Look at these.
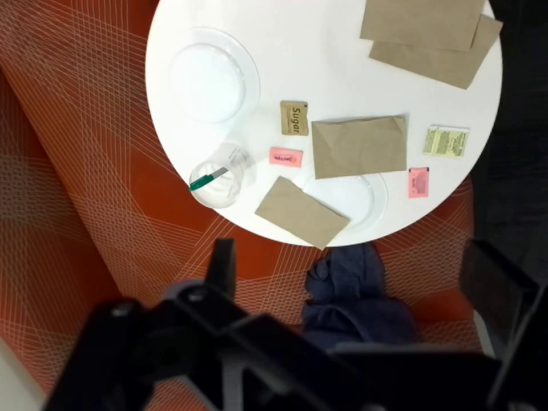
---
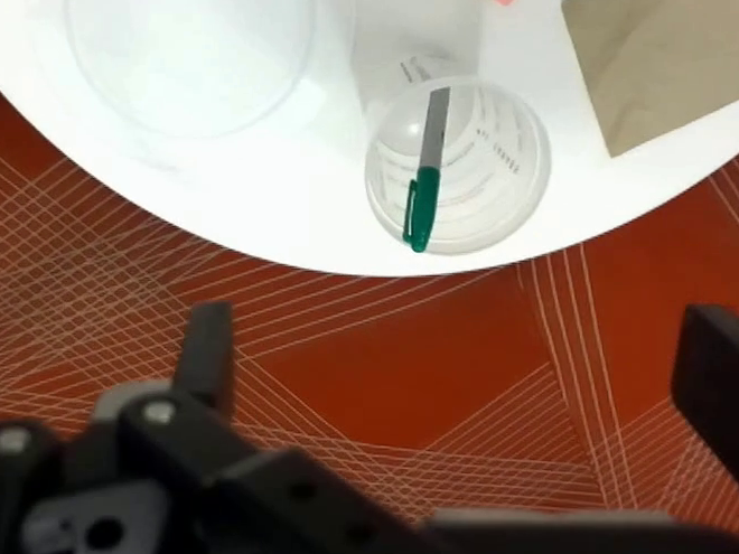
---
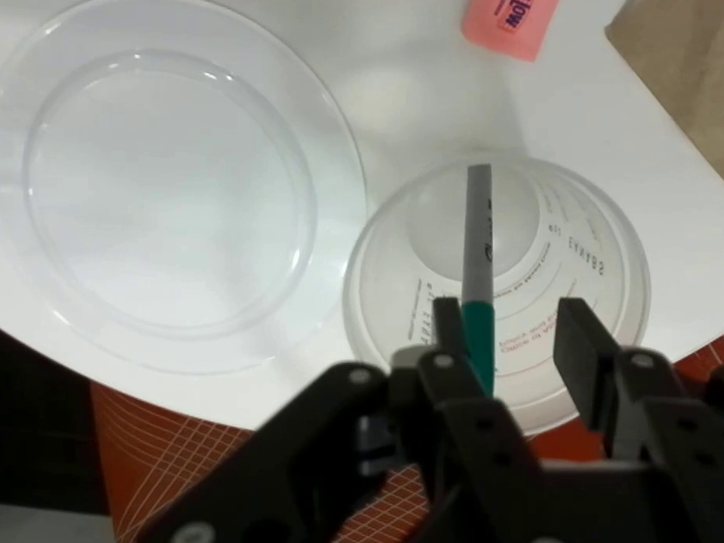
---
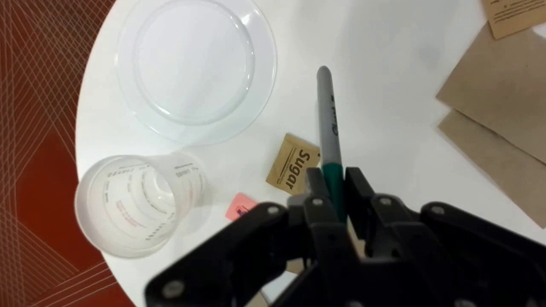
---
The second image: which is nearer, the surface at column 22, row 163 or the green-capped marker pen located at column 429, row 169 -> green-capped marker pen located at column 429, row 169
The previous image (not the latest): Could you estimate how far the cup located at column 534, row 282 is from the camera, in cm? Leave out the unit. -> 23.3
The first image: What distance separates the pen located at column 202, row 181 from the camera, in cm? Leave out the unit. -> 71.3
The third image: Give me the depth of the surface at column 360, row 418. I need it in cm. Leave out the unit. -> 11.2
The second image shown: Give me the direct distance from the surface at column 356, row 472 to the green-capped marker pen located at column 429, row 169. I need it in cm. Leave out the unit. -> 64.2
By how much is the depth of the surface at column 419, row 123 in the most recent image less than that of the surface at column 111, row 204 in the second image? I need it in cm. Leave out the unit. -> 44.0
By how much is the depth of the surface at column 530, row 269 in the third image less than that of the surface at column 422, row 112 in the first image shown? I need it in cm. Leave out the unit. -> 47.8
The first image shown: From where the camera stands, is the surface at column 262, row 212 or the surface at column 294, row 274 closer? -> surface at column 262, row 212
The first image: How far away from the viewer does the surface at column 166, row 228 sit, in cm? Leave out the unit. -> 128.2
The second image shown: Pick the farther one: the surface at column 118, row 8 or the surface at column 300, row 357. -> surface at column 300, row 357
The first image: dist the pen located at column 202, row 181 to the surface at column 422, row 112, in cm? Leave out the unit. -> 39.2
